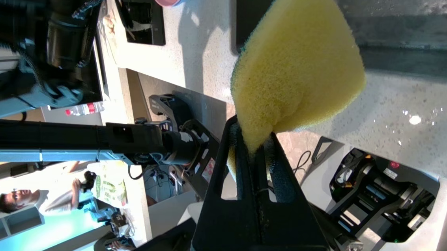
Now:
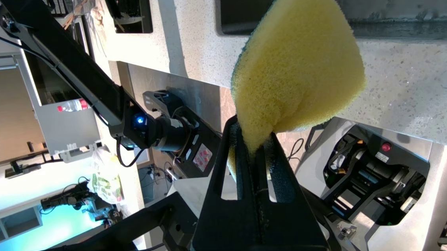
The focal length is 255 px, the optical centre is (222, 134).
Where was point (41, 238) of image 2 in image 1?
[43, 236]
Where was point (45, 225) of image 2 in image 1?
[47, 224]
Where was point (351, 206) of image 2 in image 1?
[358, 222]
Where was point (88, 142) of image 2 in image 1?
hidden
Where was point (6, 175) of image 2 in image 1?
[12, 174]
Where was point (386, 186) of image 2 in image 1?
[393, 203]
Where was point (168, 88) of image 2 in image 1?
[174, 92]
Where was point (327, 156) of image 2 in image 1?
[334, 169]
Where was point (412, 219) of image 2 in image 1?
[420, 237]
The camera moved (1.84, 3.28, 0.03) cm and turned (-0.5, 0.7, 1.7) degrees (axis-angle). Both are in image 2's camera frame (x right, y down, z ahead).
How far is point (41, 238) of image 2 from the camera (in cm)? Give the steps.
Same point in image 1: (43, 236)
Lens distortion: small
With the camera's turn undone = (43, 236) rotated by (0.5, -0.7, -1.7) degrees = (42, 240)
Parallax in y = 240 - 238 = 2 px, too small to triangulate
Depth ≈ 441.4 cm
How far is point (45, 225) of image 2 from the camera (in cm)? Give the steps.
Same point in image 1: (47, 224)
Lens distortion: small
With the camera's turn undone = (47, 224) rotated by (0.5, -0.7, -1.7) degrees = (46, 227)
Parallax in y = 227 - 225 = 2 px, too small to triangulate
Depth ≈ 463.0 cm
